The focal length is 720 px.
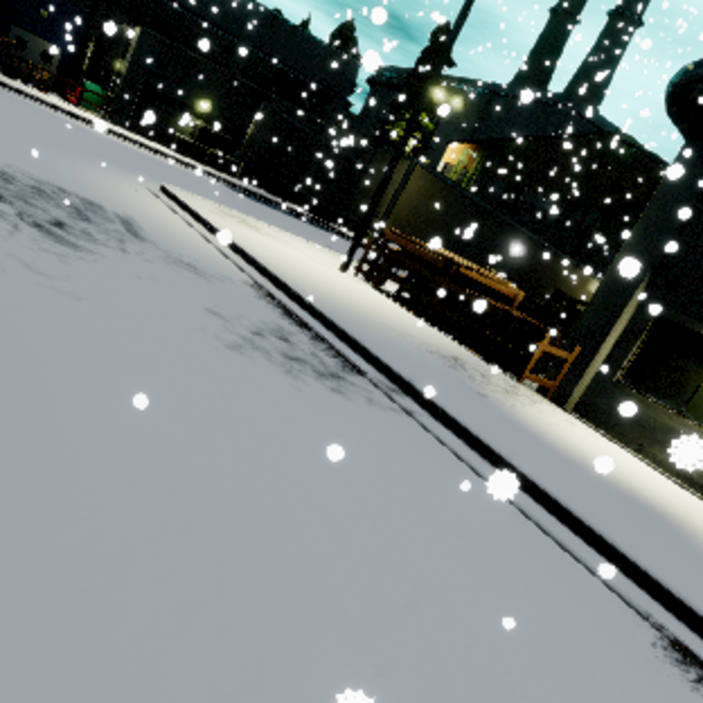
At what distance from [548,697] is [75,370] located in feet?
14.5

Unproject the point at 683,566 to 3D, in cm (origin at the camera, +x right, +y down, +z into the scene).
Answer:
(355, 237, 807)

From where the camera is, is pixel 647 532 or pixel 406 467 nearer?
pixel 406 467

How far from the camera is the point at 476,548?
6.48 m

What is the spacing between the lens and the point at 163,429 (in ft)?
18.6

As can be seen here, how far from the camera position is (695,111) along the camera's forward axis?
15.2m

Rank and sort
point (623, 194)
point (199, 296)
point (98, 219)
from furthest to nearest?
point (623, 194)
point (98, 219)
point (199, 296)

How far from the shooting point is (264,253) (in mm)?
17165

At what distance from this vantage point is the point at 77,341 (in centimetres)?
668

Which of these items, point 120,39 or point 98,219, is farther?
point 120,39

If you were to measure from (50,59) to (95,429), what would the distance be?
151 feet

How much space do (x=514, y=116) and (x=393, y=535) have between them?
68.7 metres

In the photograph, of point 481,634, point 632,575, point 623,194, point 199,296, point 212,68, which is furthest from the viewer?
point 212,68

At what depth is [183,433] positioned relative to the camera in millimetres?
5814

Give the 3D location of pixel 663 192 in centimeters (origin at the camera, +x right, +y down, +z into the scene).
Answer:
(612, -306, 1592)

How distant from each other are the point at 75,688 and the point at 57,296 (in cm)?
576

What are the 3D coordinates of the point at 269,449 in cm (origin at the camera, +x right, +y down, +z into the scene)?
(-76, 89, 636)

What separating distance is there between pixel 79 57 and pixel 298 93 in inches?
599

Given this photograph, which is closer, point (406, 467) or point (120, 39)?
point (406, 467)

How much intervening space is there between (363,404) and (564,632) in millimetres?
4335

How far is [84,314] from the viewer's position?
7.59 meters

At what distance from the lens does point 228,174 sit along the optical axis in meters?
42.8

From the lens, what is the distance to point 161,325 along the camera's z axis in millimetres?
8545
